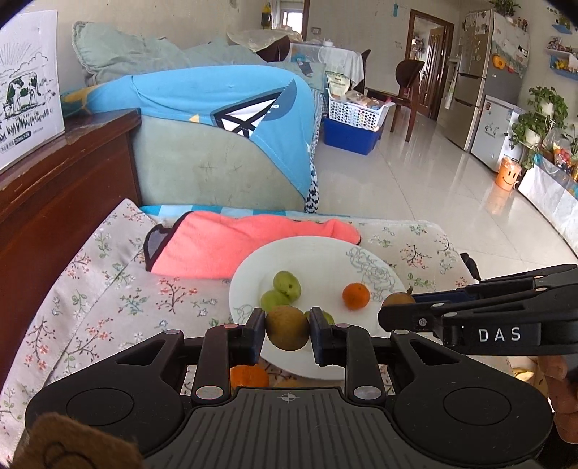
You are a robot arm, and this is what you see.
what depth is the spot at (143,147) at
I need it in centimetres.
40 centimetres
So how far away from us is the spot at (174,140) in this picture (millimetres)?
395 millimetres
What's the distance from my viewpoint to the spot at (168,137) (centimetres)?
39 centimetres
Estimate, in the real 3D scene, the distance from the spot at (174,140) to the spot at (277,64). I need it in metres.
1.59 metres
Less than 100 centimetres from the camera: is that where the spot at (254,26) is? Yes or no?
no
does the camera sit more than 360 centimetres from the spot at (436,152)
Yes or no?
no
